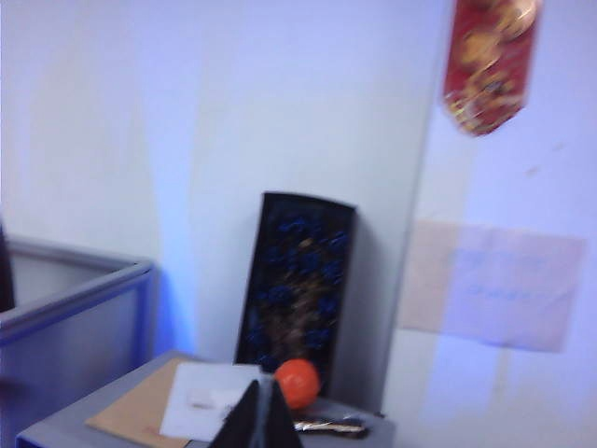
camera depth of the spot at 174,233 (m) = 1.107
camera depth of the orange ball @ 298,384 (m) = 0.660
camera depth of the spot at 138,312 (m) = 1.062
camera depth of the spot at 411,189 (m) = 0.968
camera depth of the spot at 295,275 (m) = 0.957
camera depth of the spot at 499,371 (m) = 0.792
